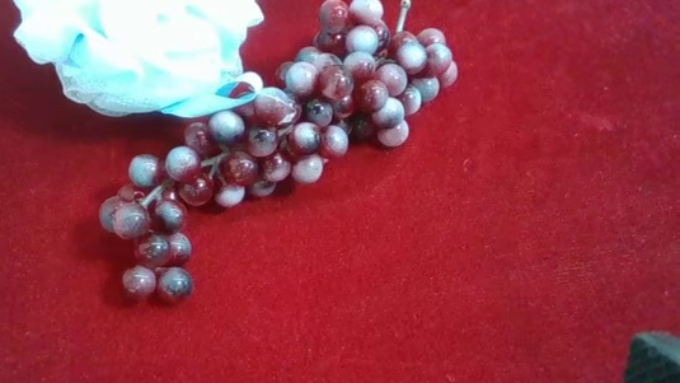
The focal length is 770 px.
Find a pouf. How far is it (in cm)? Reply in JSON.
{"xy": [127, 3], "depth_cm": 40.8}
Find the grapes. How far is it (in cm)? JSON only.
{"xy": [286, 136], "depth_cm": 41.4}
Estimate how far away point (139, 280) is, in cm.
38.8
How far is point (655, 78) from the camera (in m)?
0.516
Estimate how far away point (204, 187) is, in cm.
41.2
